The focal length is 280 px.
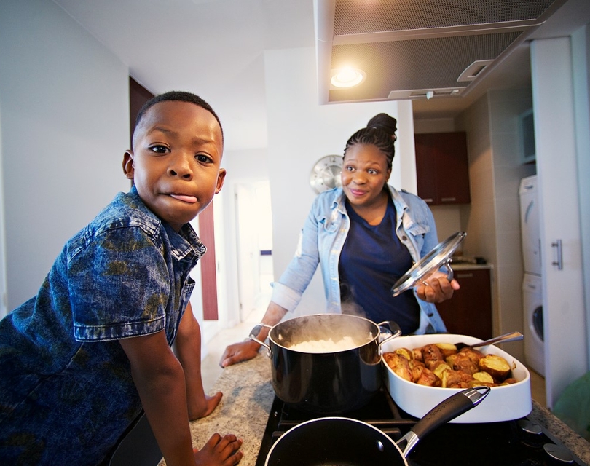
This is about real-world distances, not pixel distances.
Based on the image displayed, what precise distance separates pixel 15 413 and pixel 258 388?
0.46 metres

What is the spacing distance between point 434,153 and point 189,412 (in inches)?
138

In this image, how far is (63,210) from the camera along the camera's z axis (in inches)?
56.1

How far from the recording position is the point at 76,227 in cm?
150

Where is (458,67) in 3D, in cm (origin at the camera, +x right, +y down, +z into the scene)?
(40, -40, 69)

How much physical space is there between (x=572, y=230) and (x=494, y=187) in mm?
1007

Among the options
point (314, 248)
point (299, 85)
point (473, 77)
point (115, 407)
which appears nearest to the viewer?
point (115, 407)

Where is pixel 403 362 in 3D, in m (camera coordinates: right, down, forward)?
(0.23, 0.27, 0.59)

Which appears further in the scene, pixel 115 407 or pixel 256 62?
pixel 256 62

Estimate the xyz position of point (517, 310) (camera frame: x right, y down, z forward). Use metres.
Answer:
(2.25, 0.78, 2.85)

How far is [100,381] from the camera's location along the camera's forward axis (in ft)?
1.45

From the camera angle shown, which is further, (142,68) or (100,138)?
(142,68)

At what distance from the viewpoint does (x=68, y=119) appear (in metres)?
1.45

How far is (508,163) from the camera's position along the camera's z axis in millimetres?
2914

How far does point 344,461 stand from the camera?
41cm

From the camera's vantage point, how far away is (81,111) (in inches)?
60.3

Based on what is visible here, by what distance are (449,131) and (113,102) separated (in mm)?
3621

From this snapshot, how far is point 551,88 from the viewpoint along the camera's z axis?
6.72ft

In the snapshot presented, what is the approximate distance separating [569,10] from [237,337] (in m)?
4.44

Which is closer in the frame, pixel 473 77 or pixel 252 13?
pixel 473 77

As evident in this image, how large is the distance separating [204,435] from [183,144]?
1.81 feet

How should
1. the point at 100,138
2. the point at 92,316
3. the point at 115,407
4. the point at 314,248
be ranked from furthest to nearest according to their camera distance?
the point at 100,138 → the point at 314,248 → the point at 115,407 → the point at 92,316

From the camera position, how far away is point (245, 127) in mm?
3520
